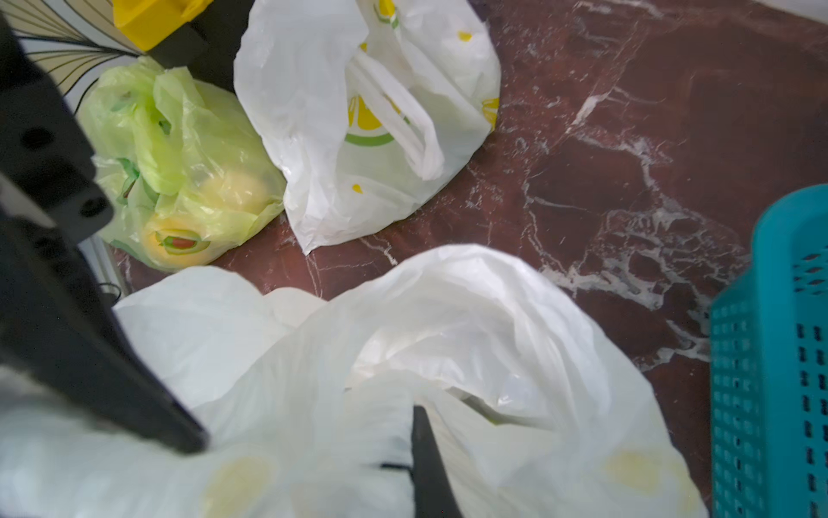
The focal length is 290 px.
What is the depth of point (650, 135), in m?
0.27
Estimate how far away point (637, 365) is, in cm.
23.2
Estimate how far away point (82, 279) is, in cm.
8.3
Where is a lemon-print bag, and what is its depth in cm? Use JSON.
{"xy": [369, 81], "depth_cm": 20.7}
